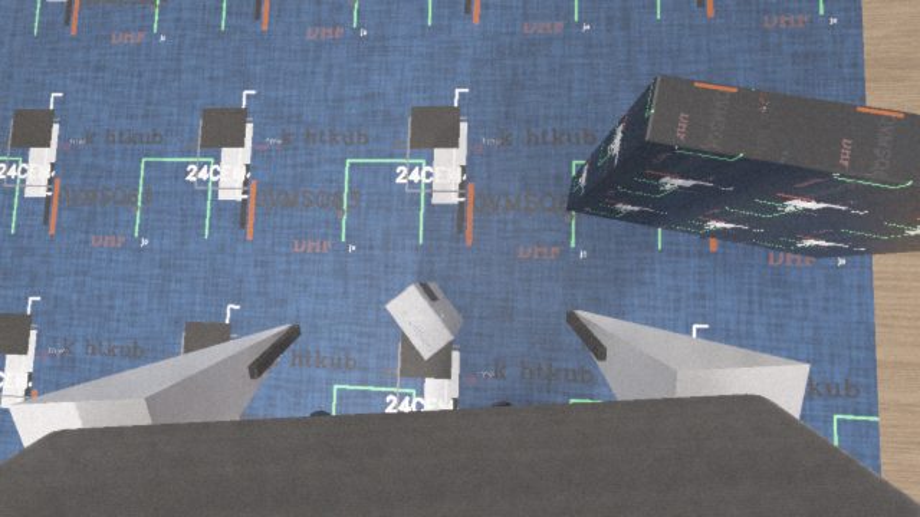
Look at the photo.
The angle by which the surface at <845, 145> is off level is 0 deg.
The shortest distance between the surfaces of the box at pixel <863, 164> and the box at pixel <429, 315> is 11 cm.
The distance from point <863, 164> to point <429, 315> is 17 cm.
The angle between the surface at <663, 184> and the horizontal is 90 deg.
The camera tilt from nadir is 6 deg.
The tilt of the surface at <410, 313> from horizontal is 0 deg.
